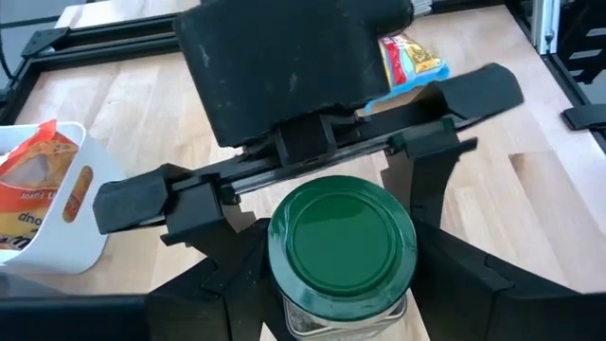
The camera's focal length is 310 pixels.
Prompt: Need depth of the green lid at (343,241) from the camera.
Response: Roughly 8.7 centimetres.

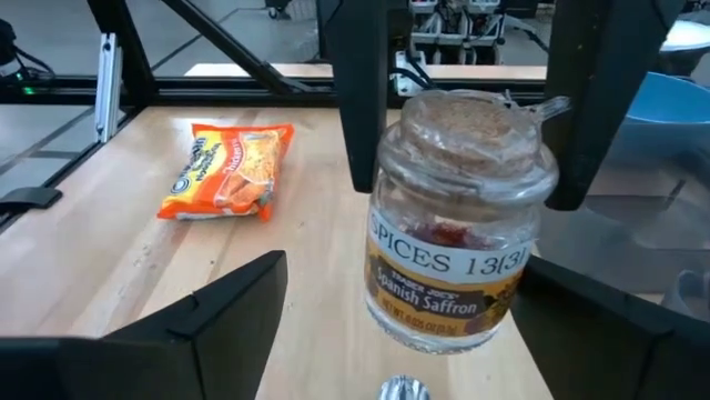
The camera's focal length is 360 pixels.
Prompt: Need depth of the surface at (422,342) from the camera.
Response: Roughly 8.9 centimetres.

